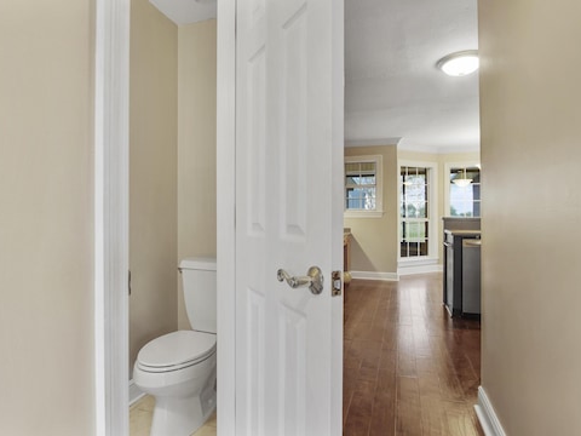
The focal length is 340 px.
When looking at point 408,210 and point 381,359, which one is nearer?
point 381,359

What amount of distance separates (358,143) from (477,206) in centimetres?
270

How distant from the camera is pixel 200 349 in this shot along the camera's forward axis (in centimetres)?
169

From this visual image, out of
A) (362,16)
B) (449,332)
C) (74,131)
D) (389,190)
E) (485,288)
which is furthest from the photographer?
(389,190)

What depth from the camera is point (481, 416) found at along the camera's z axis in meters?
1.90

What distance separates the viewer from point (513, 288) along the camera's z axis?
1.49m

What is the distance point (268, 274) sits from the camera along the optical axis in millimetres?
1110

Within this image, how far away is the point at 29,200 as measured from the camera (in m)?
0.62

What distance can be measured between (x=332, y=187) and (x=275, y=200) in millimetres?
255

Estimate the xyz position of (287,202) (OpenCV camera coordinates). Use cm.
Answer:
(-1, -5, 102)

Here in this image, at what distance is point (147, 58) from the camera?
6.79ft

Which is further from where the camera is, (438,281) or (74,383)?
(438,281)

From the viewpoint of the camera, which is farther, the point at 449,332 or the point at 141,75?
the point at 449,332

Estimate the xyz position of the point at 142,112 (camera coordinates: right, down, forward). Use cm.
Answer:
(-90, -64, 204)

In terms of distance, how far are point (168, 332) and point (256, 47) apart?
1.83 m

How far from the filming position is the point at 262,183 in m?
1.15

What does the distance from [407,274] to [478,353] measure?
385 cm

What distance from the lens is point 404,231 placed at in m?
6.88

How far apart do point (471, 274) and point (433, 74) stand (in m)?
2.04

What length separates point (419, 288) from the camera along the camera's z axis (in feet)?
17.7

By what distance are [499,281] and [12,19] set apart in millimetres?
1984

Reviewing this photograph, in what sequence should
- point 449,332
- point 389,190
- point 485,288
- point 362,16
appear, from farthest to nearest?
1. point 389,190
2. point 449,332
3. point 362,16
4. point 485,288

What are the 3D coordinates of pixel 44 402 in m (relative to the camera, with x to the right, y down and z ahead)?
(-0.48, 0.36, 0.65)
